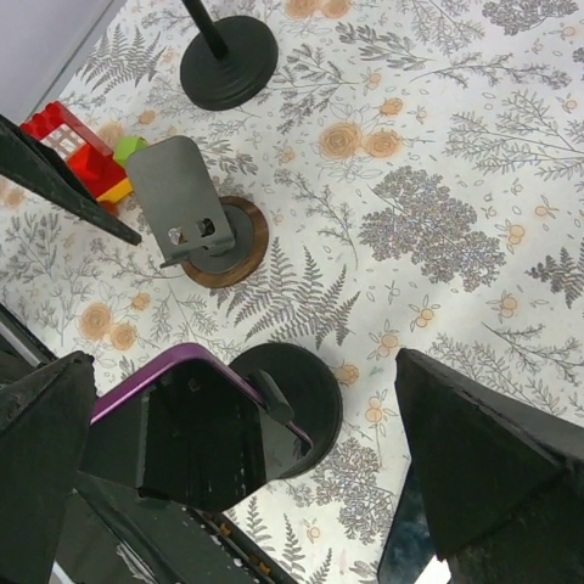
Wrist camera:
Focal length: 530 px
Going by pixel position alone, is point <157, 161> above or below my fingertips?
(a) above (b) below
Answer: a
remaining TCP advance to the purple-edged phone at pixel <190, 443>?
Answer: 2 cm
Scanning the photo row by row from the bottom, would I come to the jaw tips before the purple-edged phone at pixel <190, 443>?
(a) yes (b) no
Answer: b
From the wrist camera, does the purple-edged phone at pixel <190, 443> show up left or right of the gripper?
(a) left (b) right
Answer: a
